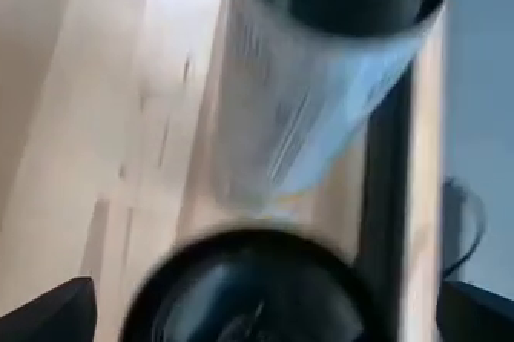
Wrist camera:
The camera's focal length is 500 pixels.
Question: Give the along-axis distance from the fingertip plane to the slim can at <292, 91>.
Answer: ~48 mm

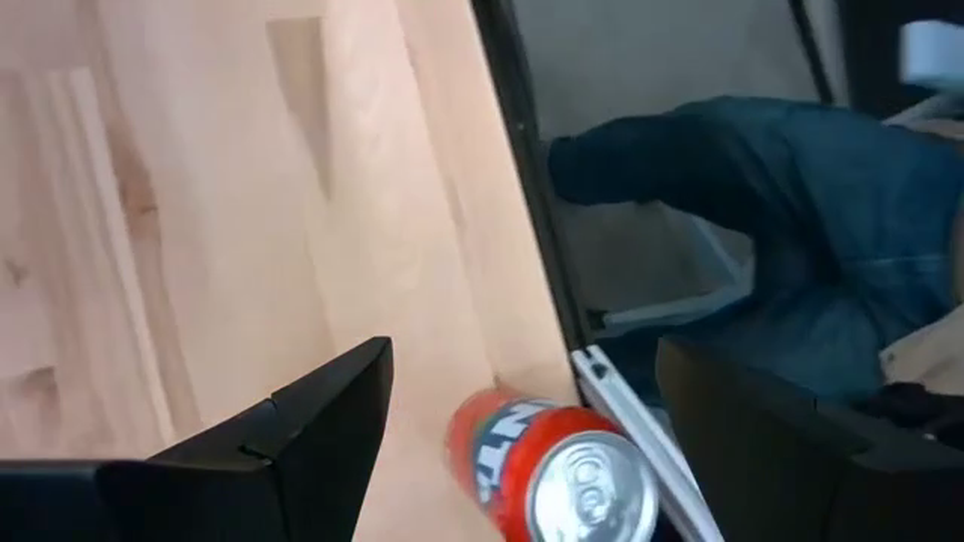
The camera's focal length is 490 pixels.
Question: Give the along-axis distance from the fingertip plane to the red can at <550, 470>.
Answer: ~56 mm

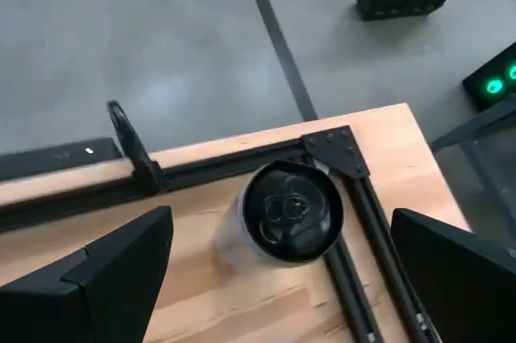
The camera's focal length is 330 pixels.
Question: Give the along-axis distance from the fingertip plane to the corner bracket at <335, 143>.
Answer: ~240 mm

